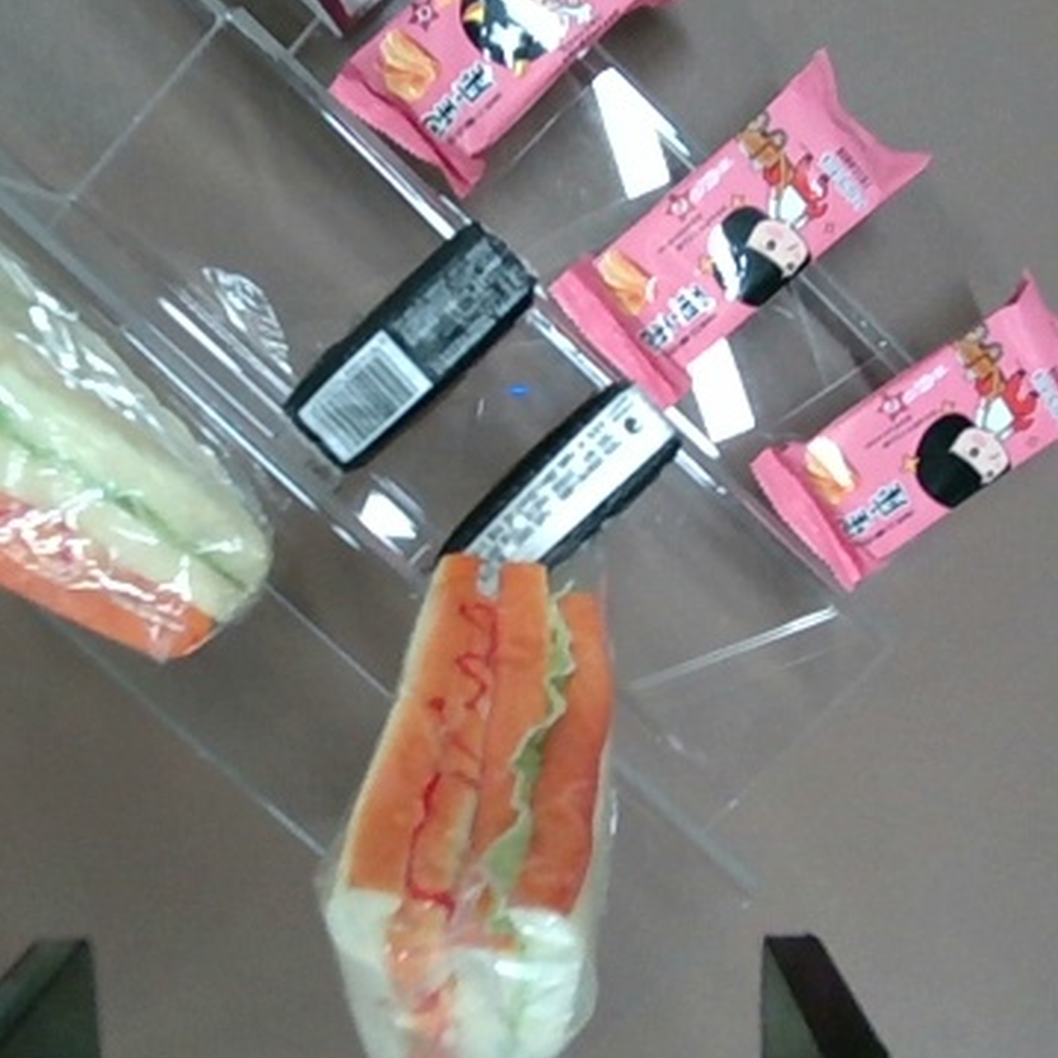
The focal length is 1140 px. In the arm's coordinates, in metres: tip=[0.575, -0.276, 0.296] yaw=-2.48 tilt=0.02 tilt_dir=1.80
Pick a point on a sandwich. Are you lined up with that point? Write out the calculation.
Sandwich: pixel (473, 823)
Spot straight below the gripper: (466, 769)
Gap right in the picture ≈ 0.002 m
Gap up in the picture ≈ -0.008 m
Picture right, in the arm's axes = (cos(yaw), sin(yaw)) = (cos(-2.48), sin(-2.48)) = (-0.789, -0.614)
Picture up, in the arm's axes = (-sin(yaw), cos(yaw)) = (0.614, -0.789)
Move = gap right * picture right + gap up * picture up = 0.002 * (-0.789, -0.614) + (-0.008) * (0.614, -0.789) = (-0.006, 0.005) m
Goal = tip + move = (0.575, -0.276) + (-0.006, 0.005) = (0.569, -0.271) m
Length of the move = sqrt((-0.006)^2 + 0.005^2) = 0.008 m
Lined up (within 0.02 m)? 0.008 < 0.02, so yes
